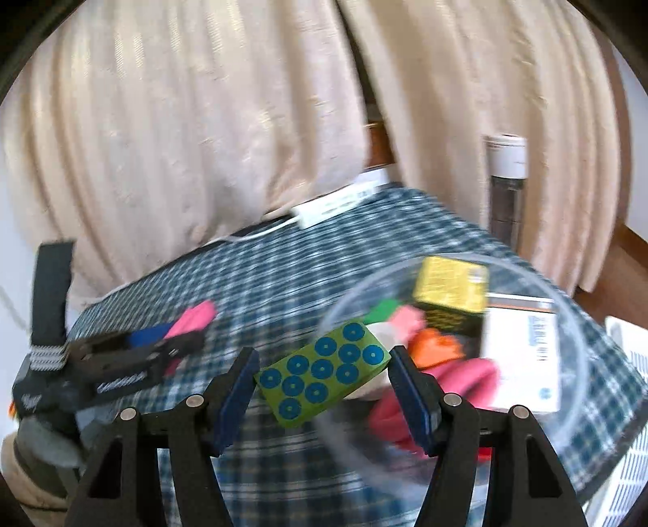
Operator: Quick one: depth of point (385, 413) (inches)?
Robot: 5.0
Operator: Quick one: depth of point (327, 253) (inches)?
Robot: 14.7
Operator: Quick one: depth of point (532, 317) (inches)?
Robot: 5.7
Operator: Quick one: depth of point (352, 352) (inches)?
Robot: 4.4
